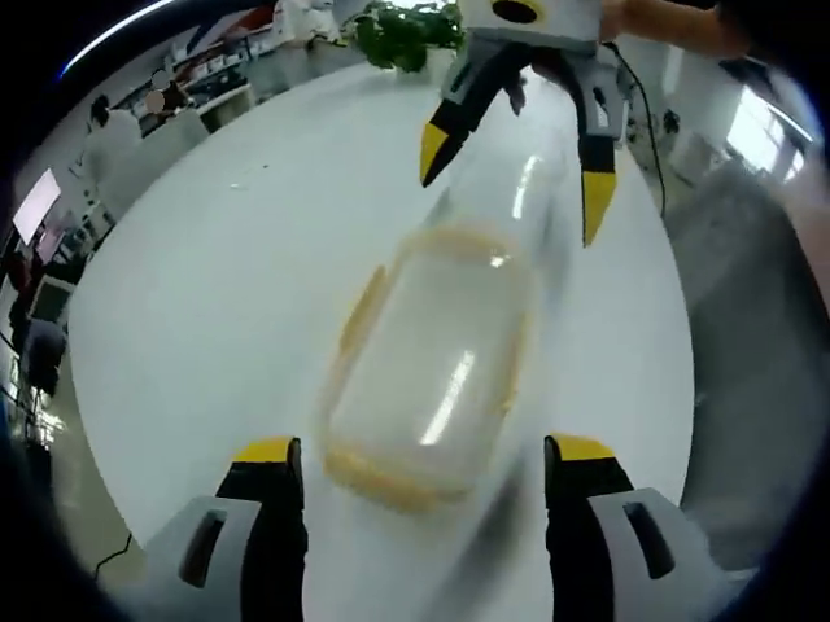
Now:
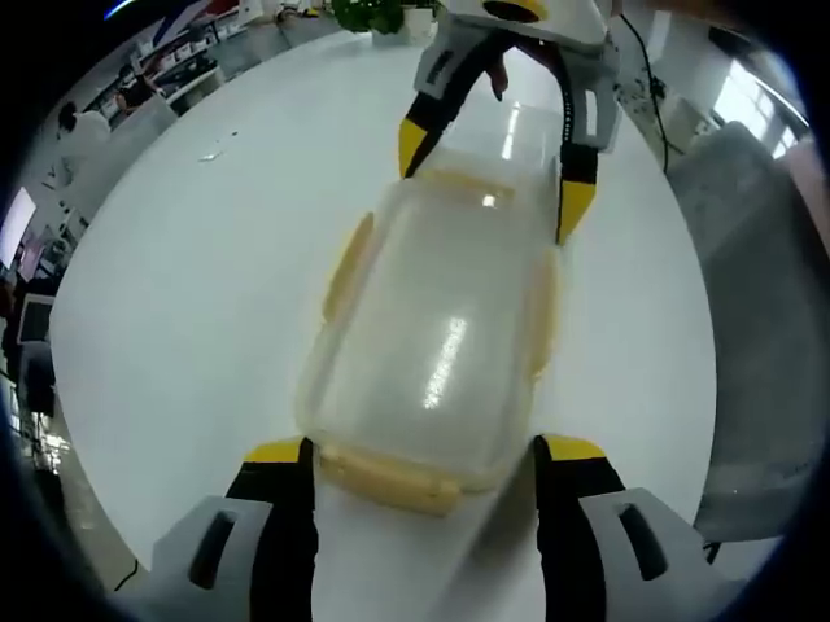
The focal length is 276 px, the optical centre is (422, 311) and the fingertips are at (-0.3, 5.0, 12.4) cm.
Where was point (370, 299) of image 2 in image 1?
[378, 336]
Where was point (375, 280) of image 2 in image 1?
[385, 318]
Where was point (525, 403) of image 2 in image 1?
[495, 428]
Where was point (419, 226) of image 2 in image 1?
[423, 276]
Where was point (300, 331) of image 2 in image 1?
[315, 352]
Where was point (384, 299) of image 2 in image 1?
[390, 337]
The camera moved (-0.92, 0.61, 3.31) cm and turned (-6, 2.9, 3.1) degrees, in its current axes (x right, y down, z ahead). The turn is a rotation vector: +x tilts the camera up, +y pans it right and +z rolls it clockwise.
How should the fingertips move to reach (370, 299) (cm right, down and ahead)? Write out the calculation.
In image 1: (378, 336)
Lens distortion: small
Corrected for the turn = (378, 336) rotated by (6, -2.9, -3.1) degrees = (364, 310)
Disparity in y = 310 - 299 = 11 px
Pixels from centre = 310 - 311 = -1 px
Depth = (focal length × move down - pixels from centre × move ahead) / disparity = (276 × 0.61 - (-1) × 3.31) / 11 = (168.36 - (-3.31)) / 11 = 171.67 / 11 = 15.6 cm
Right of the camera = (x - centre x) × depth / focal length = (370 - 422) × 15.6 / 276 = -2.9 cm
Down from the camera = (y - centre y) × depth / focal length = (299 - 311) × 15.6 / 276 = -0.7 cm
Offset = (right, down, depth) - fingertips = (-2.9, -0.7, 15.6) - (-0.3, 5.0, 12.4) = (-2.6, -5.7, 3.2) cm
Between the fingers? no
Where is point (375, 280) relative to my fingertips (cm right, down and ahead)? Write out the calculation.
In image 1: (385, 318)
Lens distortion: too large to triangulate
Estimated depth ≈ 15.9 cm
Right of the camera = (x - centre x) × depth / focal length = (375 - 422) × 15.9 / 276 = -2.7 cm
Down from the camera = (y - centre y) × depth / focal length = (280 - 311) × 15.9 / 276 = -1.8 cm
Offset = (right, down, depth) - fingertips = (-2.7, -1.8, 15.9) - (-0.3, 5.0, 12.4) = (-2.4, -6.8, 3.5) cm
Between the fingers? no
